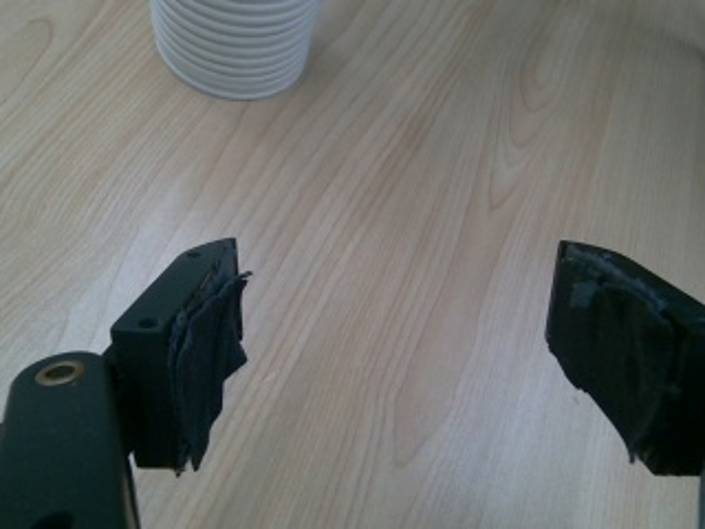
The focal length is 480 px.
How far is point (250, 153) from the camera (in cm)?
21.2
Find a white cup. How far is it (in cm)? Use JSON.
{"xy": [232, 42], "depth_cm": 19.3}
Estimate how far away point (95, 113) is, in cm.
20.1
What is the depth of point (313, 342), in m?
0.185
